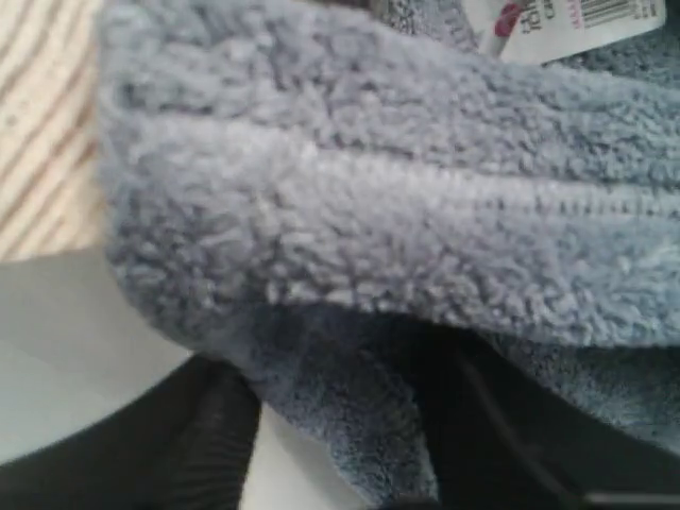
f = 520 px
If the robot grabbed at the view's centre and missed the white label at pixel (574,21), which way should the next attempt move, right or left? right
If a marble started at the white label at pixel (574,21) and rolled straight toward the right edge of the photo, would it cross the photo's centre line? no
